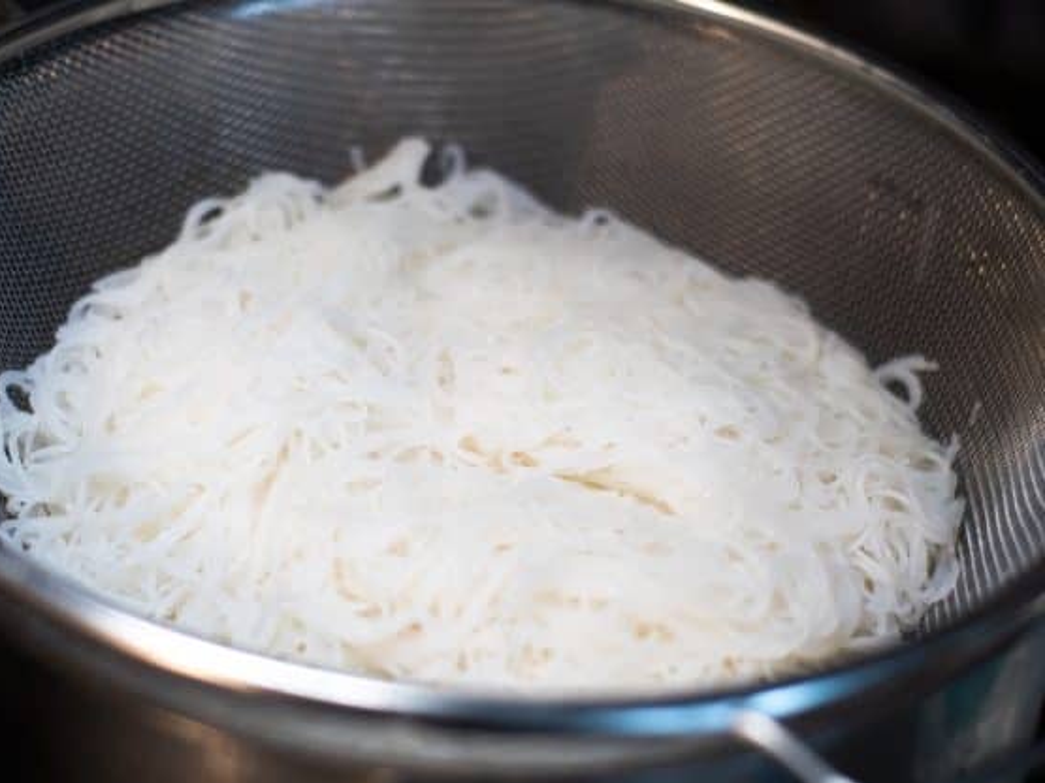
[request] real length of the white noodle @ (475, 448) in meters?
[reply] about 0.165 metres
